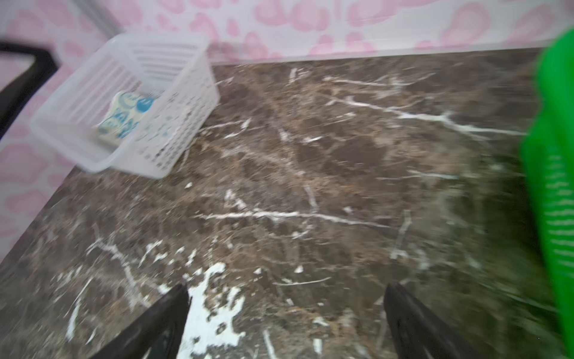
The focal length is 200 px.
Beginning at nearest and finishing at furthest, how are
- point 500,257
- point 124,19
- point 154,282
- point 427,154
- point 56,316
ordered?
point 500,257, point 427,154, point 154,282, point 56,316, point 124,19

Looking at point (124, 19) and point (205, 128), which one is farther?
point (124, 19)

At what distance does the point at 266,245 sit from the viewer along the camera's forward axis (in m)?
0.260

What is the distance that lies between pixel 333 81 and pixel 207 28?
32.5cm

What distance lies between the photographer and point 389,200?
24.0 centimetres

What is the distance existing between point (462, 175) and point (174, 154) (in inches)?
16.59

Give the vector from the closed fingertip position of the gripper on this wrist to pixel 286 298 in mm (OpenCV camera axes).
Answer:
(2, 74, 133)

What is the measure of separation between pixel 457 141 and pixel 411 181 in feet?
0.247

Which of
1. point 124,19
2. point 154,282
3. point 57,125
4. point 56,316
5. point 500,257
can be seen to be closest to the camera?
point 500,257

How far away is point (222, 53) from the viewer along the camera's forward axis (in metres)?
0.500

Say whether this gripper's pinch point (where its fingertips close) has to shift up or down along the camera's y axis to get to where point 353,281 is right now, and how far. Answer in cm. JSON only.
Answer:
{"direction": "down", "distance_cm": 5.1}

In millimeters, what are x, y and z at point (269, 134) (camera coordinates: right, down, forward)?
(-28, -72, 342)

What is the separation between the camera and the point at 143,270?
0.978 feet

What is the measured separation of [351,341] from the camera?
7.64 inches

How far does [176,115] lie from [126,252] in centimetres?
22.1

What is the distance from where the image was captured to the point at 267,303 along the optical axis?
23.1 cm

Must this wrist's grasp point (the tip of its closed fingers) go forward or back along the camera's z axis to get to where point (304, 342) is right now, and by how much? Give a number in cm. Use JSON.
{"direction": "forward", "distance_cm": 11.0}

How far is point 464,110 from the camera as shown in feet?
0.854

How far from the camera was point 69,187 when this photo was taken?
0.450m

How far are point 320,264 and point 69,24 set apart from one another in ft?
2.482

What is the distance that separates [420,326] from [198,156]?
0.376 metres

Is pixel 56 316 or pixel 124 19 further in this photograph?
pixel 124 19

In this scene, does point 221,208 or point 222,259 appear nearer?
point 222,259

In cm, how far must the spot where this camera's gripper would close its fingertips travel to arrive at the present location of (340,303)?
14.7

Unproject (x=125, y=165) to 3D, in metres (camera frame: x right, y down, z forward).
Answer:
(-0.232, -0.020, 0.290)

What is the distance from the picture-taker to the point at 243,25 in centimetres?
42.2

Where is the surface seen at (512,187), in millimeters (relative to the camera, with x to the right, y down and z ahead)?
(237, 7, 209)
